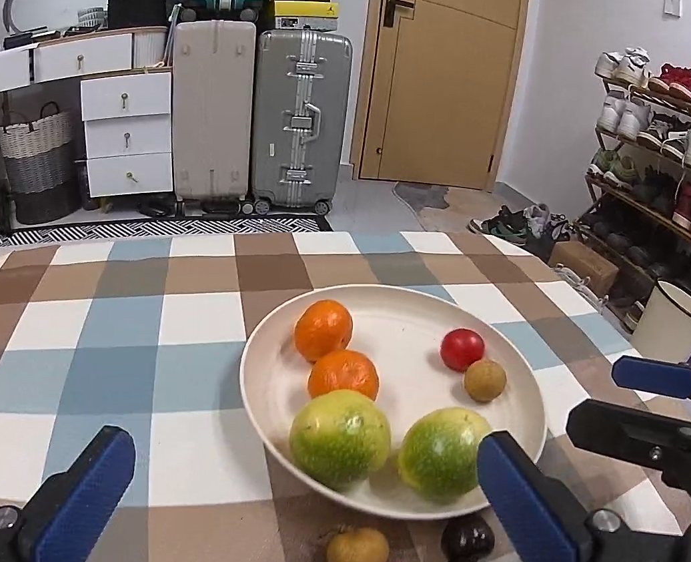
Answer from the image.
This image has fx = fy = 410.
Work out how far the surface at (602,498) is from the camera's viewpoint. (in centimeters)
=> approx. 20 cm
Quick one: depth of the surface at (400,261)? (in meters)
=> approx. 0.43 m
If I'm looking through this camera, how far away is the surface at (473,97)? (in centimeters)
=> approx. 208 cm
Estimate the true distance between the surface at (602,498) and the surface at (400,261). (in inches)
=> approx. 12 in
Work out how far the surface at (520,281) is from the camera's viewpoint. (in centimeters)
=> approx. 44 cm
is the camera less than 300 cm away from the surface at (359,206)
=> yes
